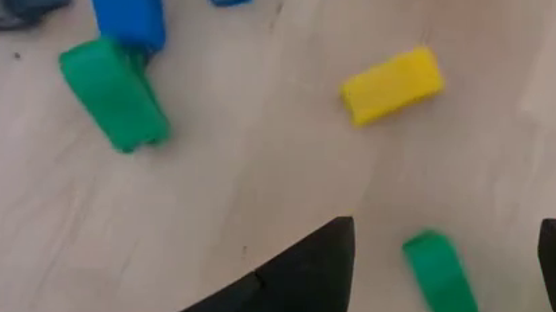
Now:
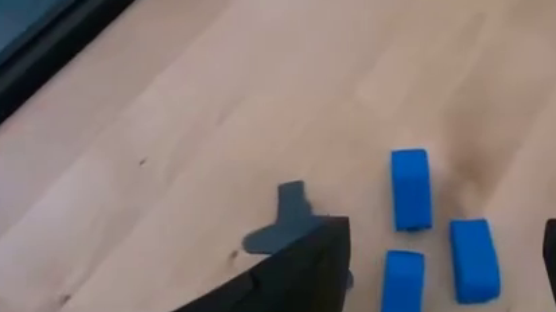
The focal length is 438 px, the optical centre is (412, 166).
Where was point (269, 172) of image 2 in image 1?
out of view
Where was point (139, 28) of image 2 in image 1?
out of view
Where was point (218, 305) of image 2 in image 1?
on the gripper
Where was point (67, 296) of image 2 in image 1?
out of view
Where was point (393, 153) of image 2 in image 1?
out of view
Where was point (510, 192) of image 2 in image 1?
out of view
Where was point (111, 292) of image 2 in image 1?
out of view
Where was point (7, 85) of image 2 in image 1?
out of view
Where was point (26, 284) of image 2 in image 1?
out of view
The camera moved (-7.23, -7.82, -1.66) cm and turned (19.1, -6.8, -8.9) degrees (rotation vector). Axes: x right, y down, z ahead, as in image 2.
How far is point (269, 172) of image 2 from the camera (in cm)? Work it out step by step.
In image 1: out of view, so can't triangulate
Estimated depth ≈ 22.4 cm
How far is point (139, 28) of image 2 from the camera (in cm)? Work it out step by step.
In image 1: out of view, so can't triangulate
Estimated depth ≈ 24.8 cm
